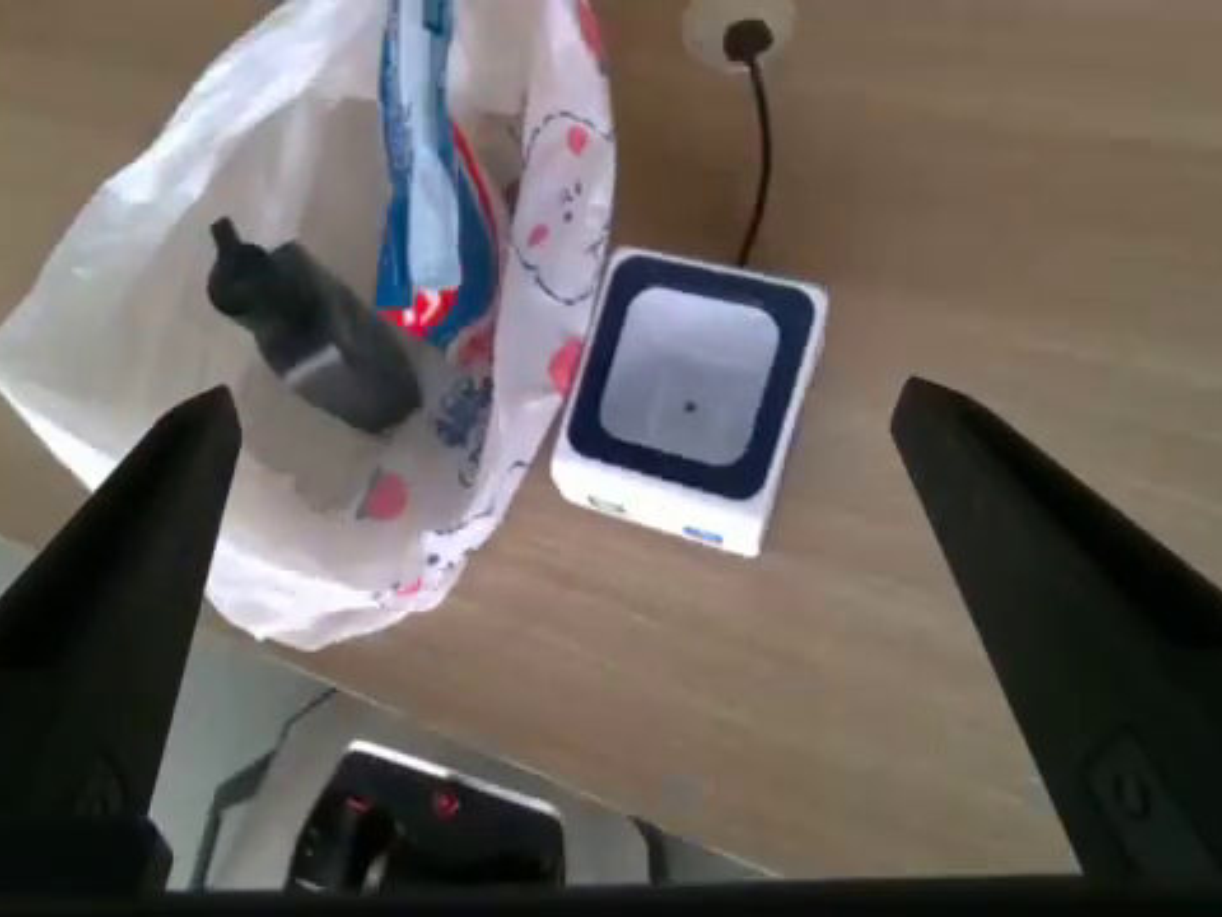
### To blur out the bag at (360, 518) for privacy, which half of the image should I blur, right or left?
left

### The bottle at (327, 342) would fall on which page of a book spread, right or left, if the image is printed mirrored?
right

